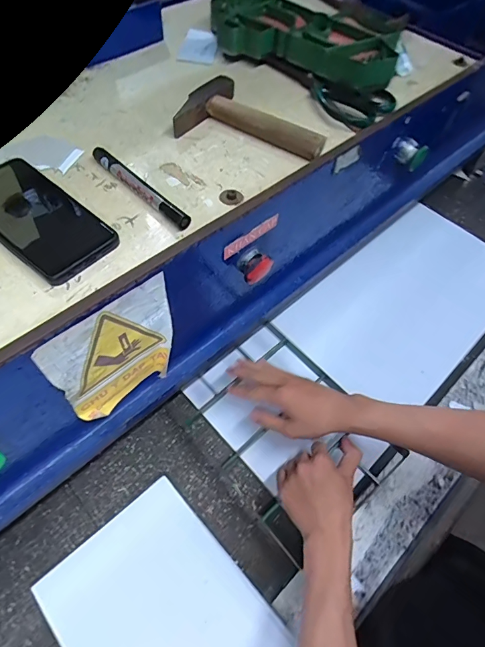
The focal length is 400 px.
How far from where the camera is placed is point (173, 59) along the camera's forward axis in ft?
1.842

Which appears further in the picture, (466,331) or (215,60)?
(466,331)

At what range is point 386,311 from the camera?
1.121m

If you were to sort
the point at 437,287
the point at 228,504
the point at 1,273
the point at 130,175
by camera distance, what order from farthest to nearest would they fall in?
1. the point at 437,287
2. the point at 228,504
3. the point at 130,175
4. the point at 1,273

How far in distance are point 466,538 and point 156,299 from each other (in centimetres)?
56.0

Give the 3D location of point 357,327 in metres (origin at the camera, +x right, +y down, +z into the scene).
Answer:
(0.345, 0.011, 1.195)

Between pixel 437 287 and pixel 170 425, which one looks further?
pixel 437 287

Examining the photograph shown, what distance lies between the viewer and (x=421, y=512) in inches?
23.15

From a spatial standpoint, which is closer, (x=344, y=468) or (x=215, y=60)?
(x=344, y=468)

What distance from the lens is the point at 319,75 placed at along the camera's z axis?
51.7cm

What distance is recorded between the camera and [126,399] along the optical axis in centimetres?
47.6

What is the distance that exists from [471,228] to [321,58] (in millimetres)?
569

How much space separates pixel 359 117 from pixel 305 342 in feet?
2.772

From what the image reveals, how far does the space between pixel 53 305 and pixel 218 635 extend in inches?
17.18

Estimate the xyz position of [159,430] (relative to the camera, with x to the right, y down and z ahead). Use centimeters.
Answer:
(-12.5, 16.2, 60.0)

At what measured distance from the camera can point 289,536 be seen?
532 millimetres

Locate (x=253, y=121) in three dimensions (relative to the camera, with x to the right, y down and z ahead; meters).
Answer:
(0.013, -0.236, 0.466)

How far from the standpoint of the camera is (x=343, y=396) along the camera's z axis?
1.686ft

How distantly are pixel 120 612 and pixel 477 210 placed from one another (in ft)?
3.285

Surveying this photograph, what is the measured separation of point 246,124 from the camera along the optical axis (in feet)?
1.539

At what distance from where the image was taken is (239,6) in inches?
23.23

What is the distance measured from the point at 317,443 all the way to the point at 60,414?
1.059 feet

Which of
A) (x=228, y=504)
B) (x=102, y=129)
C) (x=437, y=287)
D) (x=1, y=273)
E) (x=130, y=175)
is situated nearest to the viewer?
(x=1, y=273)
